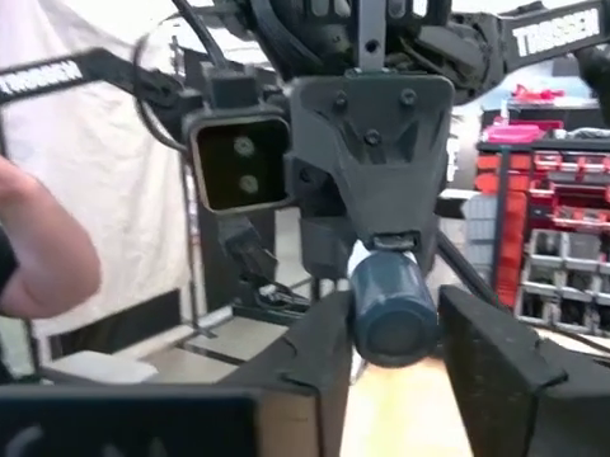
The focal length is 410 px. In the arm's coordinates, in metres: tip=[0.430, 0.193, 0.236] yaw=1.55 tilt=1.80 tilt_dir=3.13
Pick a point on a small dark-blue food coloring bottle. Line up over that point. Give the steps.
Small dark-blue food coloring bottle: at (392, 311)
Going straight down, the gripper lands at: (398, 300)
Offset right in the picture ≈ -0.003 m
Offset up in the picture ≈ -0.013 m
Picture right, in the arm's axes = (cos(yaw), sin(yaw)) = (cos(1.55), sin(1.55)) = (0.021, 1.000)
Picture up, in the arm's axes = (-sin(yaw), cos(yaw)) = (-1.000, 0.021)
Move = offset right · picture right + offset up · picture up = -0.003 · (0.021, 1.000) + (-0.013) · (-1.000, 0.021) = (0.013, -0.003) m
Goal = tip + move = (0.430, 0.193) + (0.013, -0.003) = (0.443, 0.190) m
Distance to move = √(0.013² + (-0.003)²) = 0.013 m
Already lined up (within 0.02 m)? 0.013 < 0.02, so yes
